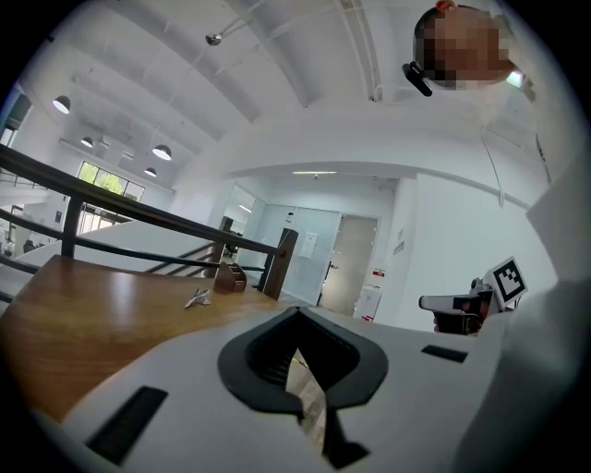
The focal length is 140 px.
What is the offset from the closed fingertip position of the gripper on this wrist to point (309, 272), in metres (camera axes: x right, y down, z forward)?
(0.343, 0.798, 3.366)

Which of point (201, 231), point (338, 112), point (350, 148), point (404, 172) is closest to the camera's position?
point (201, 231)

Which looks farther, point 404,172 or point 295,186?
point 295,186

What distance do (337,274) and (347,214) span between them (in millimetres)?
1505

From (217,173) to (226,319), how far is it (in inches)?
131.43

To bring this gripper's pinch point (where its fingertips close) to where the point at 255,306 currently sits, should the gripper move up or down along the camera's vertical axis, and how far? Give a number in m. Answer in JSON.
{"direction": "down", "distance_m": 0.276}

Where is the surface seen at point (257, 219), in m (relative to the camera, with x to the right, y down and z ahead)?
(-1.230, -0.614, 4.286)

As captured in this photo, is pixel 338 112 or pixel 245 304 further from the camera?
pixel 338 112

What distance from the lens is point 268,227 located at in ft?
14.056

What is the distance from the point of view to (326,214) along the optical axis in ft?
11.692

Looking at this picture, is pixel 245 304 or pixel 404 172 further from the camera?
pixel 404 172

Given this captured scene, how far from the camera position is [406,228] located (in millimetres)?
1373

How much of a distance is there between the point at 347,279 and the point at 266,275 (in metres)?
2.411

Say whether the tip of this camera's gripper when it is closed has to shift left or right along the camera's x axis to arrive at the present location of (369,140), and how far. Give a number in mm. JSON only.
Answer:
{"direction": "right", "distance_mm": 869}

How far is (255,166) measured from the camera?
2.129 meters

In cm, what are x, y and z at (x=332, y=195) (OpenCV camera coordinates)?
(98.1, -115.7, 354.3)

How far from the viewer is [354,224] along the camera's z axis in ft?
10.826

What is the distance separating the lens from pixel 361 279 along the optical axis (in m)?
3.006

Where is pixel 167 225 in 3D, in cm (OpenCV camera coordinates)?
(-65.0, -6.6, 55.5)

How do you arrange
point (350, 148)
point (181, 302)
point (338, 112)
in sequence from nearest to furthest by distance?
point (181, 302)
point (350, 148)
point (338, 112)

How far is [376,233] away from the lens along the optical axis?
2956 mm

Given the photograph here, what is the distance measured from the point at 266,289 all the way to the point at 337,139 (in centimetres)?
210.8

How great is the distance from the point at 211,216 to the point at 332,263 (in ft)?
10.430

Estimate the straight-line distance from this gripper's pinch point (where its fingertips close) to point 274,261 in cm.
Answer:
152.2

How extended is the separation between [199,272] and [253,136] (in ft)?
9.460

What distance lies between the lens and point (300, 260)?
364.2 centimetres

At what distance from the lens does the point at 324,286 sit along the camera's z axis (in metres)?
3.323
